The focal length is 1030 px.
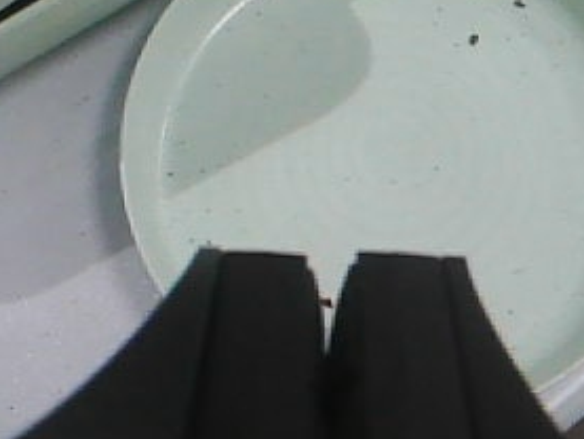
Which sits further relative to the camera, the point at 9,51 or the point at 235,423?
the point at 9,51

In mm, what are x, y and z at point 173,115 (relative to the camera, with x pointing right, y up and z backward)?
(-41, 36, -362)

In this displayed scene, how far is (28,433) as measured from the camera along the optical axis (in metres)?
0.079

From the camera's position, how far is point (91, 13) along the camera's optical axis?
34.2 centimetres

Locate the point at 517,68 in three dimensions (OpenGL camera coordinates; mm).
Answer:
(81, 54, -366)

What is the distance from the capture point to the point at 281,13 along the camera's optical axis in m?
0.372

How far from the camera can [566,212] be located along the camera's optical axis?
1.151 ft

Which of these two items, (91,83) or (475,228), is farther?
(91,83)

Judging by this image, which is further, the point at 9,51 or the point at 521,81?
the point at 521,81

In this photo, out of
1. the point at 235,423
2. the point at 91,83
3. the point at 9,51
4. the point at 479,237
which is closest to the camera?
the point at 235,423

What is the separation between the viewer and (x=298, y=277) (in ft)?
0.354

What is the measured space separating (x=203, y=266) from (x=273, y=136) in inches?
9.98

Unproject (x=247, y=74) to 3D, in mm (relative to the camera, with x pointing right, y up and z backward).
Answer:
(-16, 51, -366)

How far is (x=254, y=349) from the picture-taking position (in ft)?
0.312

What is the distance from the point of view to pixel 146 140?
1.161 feet

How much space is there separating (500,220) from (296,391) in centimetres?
27.1

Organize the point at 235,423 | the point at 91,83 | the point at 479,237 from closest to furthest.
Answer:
the point at 235,423, the point at 479,237, the point at 91,83

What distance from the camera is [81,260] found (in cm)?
35.6

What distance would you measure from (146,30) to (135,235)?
87 millimetres

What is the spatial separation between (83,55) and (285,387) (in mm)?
305

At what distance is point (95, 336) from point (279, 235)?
6.8 centimetres

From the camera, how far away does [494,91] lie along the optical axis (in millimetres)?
363

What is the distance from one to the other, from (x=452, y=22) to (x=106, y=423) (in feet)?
1.024
